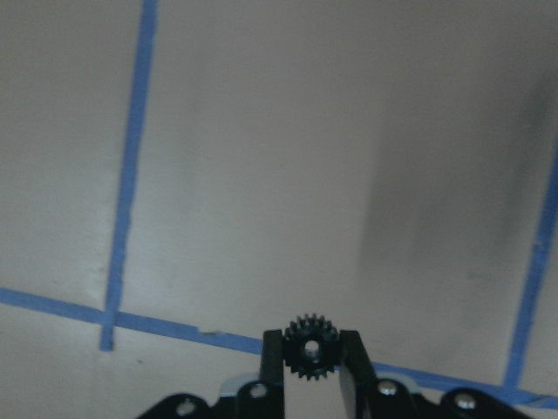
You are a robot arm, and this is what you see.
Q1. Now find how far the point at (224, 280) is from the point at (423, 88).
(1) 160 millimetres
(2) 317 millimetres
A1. 1

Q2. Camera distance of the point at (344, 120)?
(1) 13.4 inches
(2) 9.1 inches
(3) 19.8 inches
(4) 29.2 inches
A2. 2

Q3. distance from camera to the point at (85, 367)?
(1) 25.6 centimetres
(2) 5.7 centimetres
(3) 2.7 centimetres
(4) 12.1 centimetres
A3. 1

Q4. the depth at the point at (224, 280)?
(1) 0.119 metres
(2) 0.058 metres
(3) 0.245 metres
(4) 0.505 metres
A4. 3

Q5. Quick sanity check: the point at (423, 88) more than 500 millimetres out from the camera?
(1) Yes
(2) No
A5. 2

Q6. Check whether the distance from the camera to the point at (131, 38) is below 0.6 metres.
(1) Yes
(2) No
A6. 1

